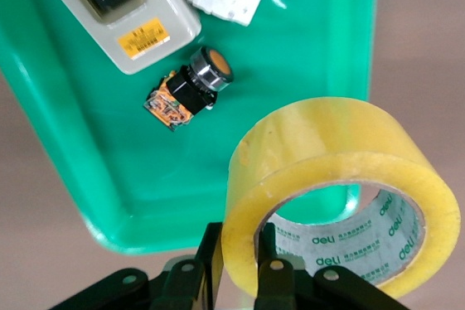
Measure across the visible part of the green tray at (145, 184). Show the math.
Actual size ≈ 26.4 cm
Edges: (10, 84), (368, 84)
Size in the image = 368 - 10 = 358 px
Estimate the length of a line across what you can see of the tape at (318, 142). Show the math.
Actual size ≈ 9.9 cm
Edges: (228, 195), (455, 199)
Size in the image = √((455 - 228)² + (199 - 195)²) = 227 px
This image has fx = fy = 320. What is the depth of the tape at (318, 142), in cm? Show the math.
Distance from the camera = focal length · actual size / size in the image = 320 · 9.9 / 227 = 14.0 cm
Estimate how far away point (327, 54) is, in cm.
26.4
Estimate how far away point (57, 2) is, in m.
0.224
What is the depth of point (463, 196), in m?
0.373
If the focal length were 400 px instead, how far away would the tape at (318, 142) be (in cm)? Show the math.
Distance from the camera = focal length · actual size / size in the image = 400 · 9.9 / 227 = 17.4 cm
